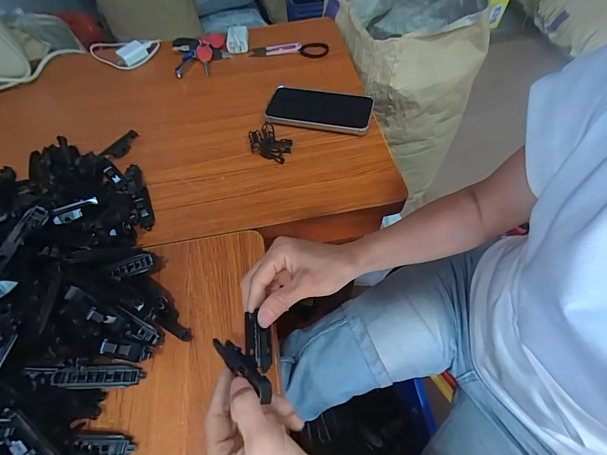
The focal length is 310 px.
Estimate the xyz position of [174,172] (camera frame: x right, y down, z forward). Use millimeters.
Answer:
(-191, -81, 458)

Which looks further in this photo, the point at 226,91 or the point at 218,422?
the point at 226,91

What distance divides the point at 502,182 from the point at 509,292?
121mm

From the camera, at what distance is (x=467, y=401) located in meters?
0.413

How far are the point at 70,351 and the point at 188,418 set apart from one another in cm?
13.1

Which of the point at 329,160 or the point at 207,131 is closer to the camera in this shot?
the point at 329,160

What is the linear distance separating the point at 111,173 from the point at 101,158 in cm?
3.8

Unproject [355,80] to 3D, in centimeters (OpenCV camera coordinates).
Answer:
(10.1, -28.8, 60.2)

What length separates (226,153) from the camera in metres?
0.474

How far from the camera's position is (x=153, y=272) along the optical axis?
1.223ft

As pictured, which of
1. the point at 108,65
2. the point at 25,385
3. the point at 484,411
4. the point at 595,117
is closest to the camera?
the point at 595,117

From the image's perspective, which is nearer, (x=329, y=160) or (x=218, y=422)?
(x=218, y=422)

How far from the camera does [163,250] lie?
1.272 ft

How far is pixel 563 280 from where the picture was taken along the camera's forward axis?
0.732 ft

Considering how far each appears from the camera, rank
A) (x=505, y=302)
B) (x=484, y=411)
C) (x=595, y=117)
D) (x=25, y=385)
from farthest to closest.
(x=484, y=411) > (x=505, y=302) > (x=25, y=385) > (x=595, y=117)

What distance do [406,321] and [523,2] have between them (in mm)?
1781

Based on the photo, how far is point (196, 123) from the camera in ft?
1.678

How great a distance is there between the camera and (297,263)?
0.278 metres

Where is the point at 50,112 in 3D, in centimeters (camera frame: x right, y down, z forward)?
(-49.0, -22.3, 59.6)

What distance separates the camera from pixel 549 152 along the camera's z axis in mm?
255

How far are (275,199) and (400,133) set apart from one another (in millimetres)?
402

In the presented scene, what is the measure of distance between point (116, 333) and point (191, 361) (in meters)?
0.081

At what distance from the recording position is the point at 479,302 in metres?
0.390
